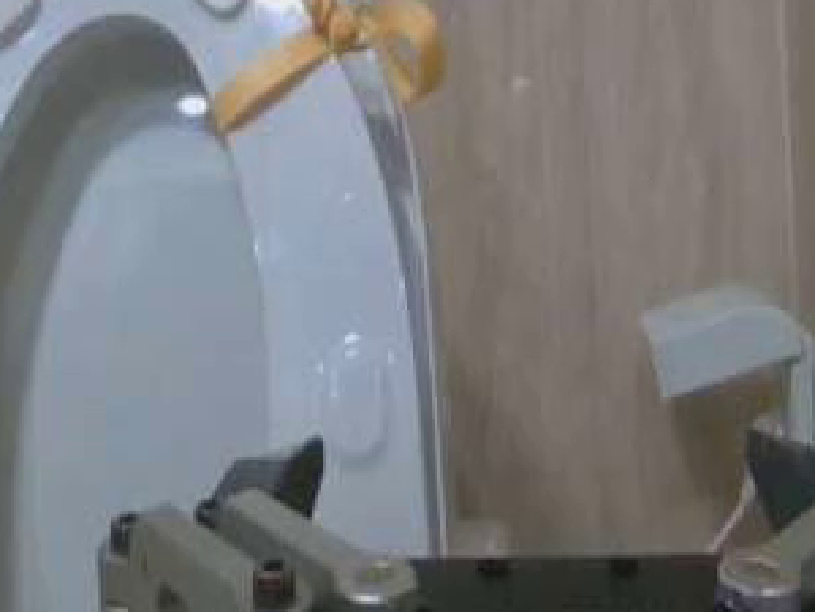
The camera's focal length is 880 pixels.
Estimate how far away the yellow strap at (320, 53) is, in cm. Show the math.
Actual size ≈ 10.6 cm
Opposite edges: (252, 64), (437, 36)
Size in pixels = √((437 − 252)² + (64 − 36)²) = 187 px
Distance = focal length × actual size ÷ size in pixels = 880 × 10.6 ÷ 187 = 49.9 cm
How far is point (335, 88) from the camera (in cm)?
49.7
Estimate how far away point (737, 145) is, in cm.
77.7
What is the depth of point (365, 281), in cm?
46.5
